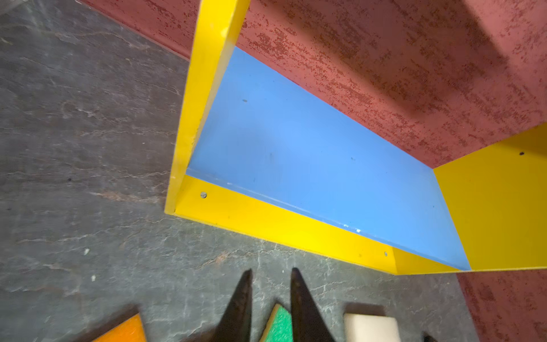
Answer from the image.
**Question:** How far should you strafe to line up with the green-topped sponge @ (280, 323)?
**Answer:** 0.5 inches to the right

**Question:** How much does the wrist need to advance for the fingertips to be even with the green-topped sponge @ (280, 323)?
**Answer:** 3.5 inches

**Question:** wrist cam: the green-topped sponge @ (280, 323) above or below the jaws' center line, how far
**Answer:** 8.4 inches down

